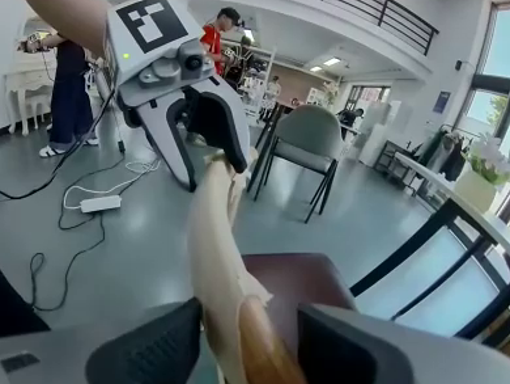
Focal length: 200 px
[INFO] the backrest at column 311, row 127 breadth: 28.3 cm.
